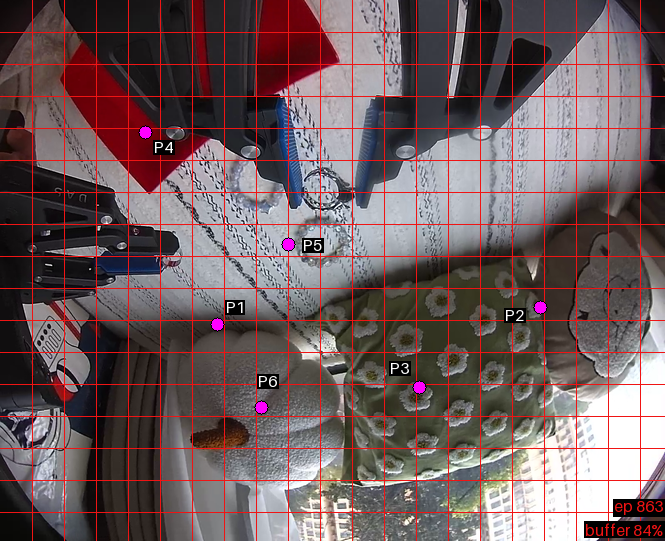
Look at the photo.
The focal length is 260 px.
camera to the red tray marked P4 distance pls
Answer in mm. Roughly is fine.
187
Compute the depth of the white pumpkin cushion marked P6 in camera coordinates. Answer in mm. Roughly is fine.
354
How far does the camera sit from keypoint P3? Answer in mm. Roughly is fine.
318
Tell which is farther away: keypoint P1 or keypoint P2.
keypoint P1
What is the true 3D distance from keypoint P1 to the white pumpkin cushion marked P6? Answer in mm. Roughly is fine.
178
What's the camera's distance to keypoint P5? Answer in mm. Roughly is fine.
323
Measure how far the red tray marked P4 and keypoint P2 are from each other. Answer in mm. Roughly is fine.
603
